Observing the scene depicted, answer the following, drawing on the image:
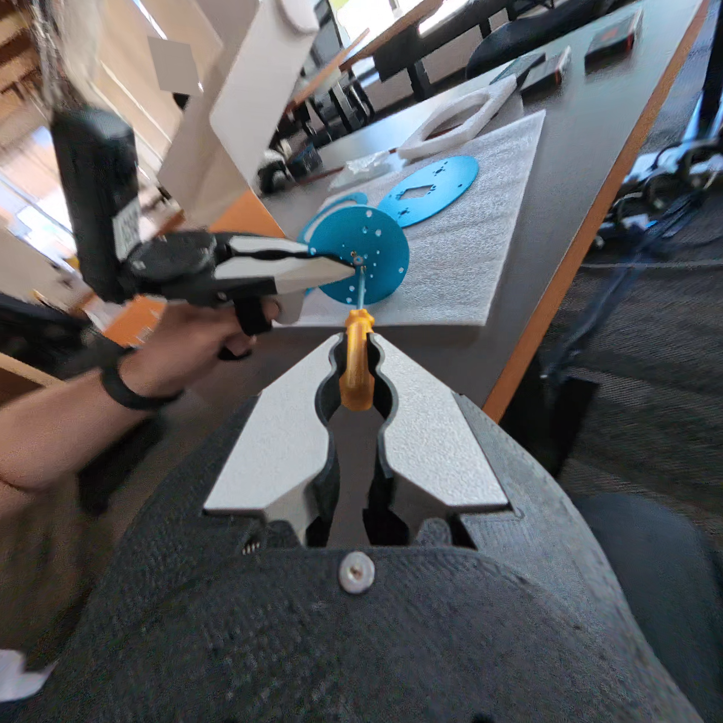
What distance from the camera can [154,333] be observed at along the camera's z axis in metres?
0.25

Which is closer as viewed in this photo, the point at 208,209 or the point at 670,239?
the point at 208,209

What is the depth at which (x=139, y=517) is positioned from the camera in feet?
0.20

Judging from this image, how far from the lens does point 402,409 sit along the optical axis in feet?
0.29

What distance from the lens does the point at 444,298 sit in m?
0.22

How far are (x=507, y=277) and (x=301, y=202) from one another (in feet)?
1.62

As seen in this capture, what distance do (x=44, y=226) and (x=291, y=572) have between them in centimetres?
719.2

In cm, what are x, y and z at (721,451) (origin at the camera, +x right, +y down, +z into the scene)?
(72.2, 18.0, 60.8)

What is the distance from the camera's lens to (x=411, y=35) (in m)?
1.11

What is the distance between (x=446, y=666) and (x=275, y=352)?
0.934 ft

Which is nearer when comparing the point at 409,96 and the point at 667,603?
the point at 667,603

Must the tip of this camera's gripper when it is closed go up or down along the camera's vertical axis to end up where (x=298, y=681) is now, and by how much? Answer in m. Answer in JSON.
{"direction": "down", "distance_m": 0.055}

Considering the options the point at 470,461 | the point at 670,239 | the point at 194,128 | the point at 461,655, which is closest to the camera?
the point at 461,655

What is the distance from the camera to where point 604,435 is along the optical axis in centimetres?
72.0

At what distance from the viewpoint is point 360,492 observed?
6.74 inches

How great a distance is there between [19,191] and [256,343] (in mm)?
7099

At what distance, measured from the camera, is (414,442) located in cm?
7.9

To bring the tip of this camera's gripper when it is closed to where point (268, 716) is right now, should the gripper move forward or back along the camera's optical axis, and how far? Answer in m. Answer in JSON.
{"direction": "back", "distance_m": 0.116}

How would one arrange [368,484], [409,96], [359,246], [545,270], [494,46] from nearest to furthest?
1. [368,484]
2. [545,270]
3. [359,246]
4. [494,46]
5. [409,96]

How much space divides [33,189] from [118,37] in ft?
8.76

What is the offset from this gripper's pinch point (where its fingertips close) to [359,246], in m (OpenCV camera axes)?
(0.000, -0.075, 0.079)

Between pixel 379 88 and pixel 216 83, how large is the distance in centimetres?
338.0

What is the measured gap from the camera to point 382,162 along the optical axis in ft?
1.53

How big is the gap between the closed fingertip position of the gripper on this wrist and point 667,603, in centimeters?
29.1

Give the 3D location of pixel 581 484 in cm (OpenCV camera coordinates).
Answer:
(50.0, 27.9, 68.9)

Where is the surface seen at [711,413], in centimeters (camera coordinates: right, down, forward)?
(74.6, 11.1, 64.6)

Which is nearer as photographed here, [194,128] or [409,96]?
[194,128]
